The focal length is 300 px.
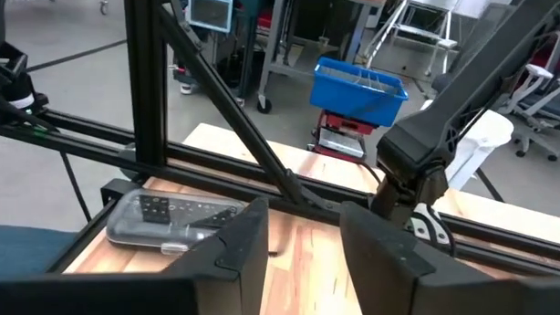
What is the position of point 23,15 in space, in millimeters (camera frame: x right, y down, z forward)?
(-2709, -1501, 3095)

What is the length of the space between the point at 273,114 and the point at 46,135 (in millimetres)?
1963

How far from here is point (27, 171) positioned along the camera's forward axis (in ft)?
4.428

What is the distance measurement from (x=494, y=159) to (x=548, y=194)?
45.9 centimetres

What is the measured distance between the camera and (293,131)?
2.195 m

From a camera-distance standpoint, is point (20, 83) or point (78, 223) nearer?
point (20, 83)

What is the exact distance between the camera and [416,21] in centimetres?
420.3

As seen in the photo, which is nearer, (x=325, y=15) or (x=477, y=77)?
(x=477, y=77)

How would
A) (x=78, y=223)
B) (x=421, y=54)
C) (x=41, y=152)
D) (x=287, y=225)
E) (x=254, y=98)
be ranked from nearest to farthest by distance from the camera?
(x=287, y=225) → (x=78, y=223) → (x=41, y=152) → (x=254, y=98) → (x=421, y=54)

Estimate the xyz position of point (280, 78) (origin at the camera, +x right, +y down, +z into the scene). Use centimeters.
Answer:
(0.4, -81.4, 307.3)

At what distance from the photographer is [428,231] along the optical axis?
1.366 ft

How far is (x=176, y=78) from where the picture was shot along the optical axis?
2.265 meters

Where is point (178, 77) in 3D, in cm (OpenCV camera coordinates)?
(-78.0, -61.5, 226.0)

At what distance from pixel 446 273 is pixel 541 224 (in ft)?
2.159

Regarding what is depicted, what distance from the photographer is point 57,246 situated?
405 millimetres

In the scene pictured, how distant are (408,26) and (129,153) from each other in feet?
15.019

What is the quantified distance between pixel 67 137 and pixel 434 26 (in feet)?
15.828

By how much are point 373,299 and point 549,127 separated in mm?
3677

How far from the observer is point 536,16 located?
1.033 feet

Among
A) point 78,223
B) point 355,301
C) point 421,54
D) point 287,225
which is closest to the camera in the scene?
point 355,301

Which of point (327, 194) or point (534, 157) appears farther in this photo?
point (534, 157)

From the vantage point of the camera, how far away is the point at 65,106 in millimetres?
1845

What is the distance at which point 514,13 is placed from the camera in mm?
323
